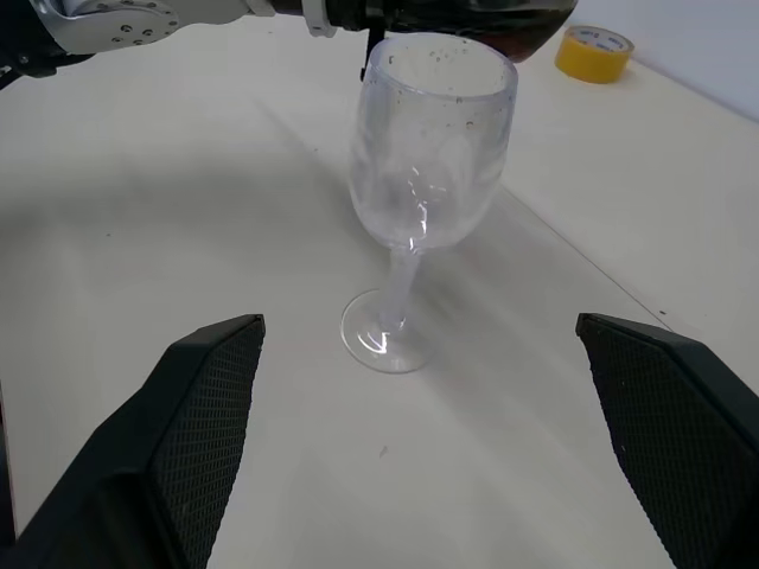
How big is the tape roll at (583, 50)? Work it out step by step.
Actual span ≈ 9.0 cm
Edges: (561, 42), (624, 66)
Apparent span = √((624 − 561)² + (66 − 42)²) = 67 px
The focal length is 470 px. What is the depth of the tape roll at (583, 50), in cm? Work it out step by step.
Depth = focal length × actual span / apparent span = 470 × 9.0 / 67 = 63.1 cm
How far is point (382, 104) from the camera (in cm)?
18.4
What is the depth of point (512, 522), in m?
0.241
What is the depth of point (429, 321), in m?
0.326
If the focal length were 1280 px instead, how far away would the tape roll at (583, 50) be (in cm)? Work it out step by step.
Depth = focal length × actual span / apparent span = 1280 × 9.0 / 67 = 171.9 cm
